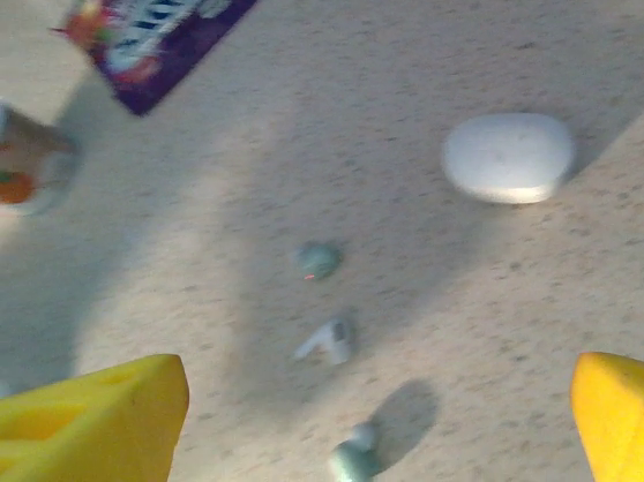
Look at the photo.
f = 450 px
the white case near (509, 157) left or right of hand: Right
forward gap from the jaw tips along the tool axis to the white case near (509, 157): 12.7 centimetres
